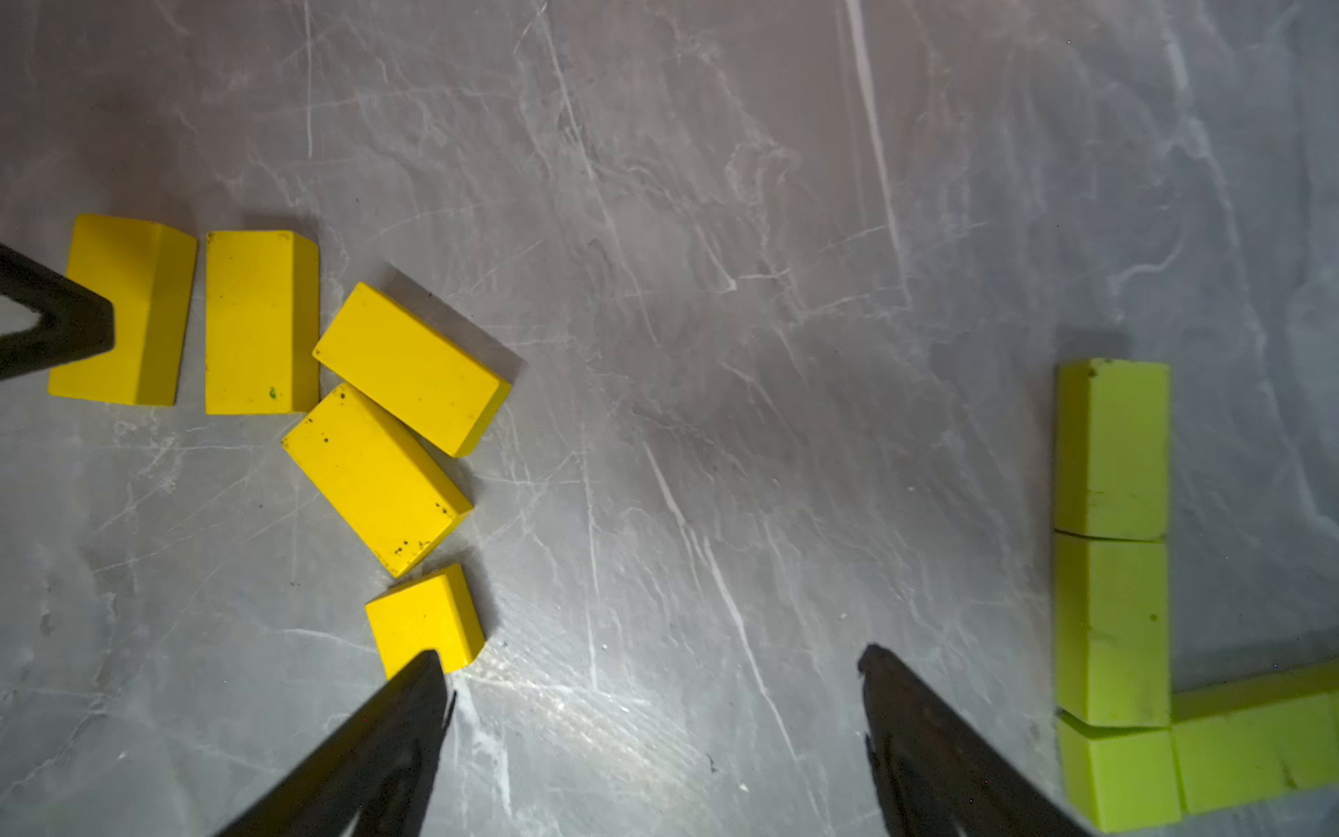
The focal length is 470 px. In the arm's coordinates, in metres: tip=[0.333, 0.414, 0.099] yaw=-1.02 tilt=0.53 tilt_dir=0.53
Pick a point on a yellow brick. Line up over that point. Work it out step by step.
Yellow brick: pixel (132, 259)
Where the gripper would land: (655, 567)
Gap right in the image ≈ -0.185 m
Gap up in the image ≈ 0.103 m
Image right, in the arm's axes = (cos(yaw), sin(yaw)) = (cos(-1.02), sin(-1.02)) = (0.523, -0.852)
Image up, in the arm's axes = (-sin(yaw), cos(yaw)) = (0.852, 0.523)
Move = gap right * image right + gap up * image up = -0.185 * (0.523, -0.852) + 0.103 * (0.852, 0.523) = (-0.009, 0.211) m
New position = tip + move = (0.333, 0.414) + (-0.009, 0.211) = (0.324, 0.625) m
Length of the move = sqrt((-0.009)^2 + 0.211^2) = 0.211 m
Lined up before the move (within 0.02 m)? 0.211 >= 0.02, so no
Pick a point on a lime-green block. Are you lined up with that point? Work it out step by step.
Lime-green block: pixel (1113, 396)
Where the gripper would land: (655, 567)
Gap right in the image ≈ 0.167 m
Gap up in the image ≈ 0.062 m
Image right, in the arm's axes = (cos(yaw), sin(yaw)) = (cos(-1.02), sin(-1.02)) = (0.523, -0.852)
Image up, in the arm's axes = (-sin(yaw), cos(yaw)) = (0.852, 0.523)
Move = gap right * image right + gap up * image up = 0.167 * (0.523, -0.852) + 0.062 * (0.852, 0.523) = (0.140, -0.110) m
New position = tip + move = (0.333, 0.414) + (0.140, -0.110) = (0.473, 0.304) m
Length of the move = sqrt(0.140^2 + (-0.110)^2) = 0.178 m
Lined up (within 0.02 m)? 0.178 >= 0.02, so no
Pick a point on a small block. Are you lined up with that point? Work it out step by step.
Small block: pixel (369, 466)
Where the gripper would land: (655, 567)
Gap right in the image ≈ -0.100 m
Gap up in the image ≈ 0.037 m
Image right, in the arm's axes = (cos(yaw), sin(yaw)) = (cos(-1.02), sin(-1.02)) = (0.523, -0.852)
Image up, in the arm's axes = (-sin(yaw), cos(yaw)) = (0.852, 0.523)
Move = gap right * image right + gap up * image up = -0.100 * (0.523, -0.852) + 0.037 * (0.852, 0.523) = (-0.021, 0.105) m
New position = tip + move = (0.333, 0.414) + (-0.021, 0.105) = (0.312, 0.519) m
Length of the move = sqrt((-0.021)^2 + 0.105^2) = 0.107 m
Lined up (within 0.02 m)? 0.107 >= 0.02, so no
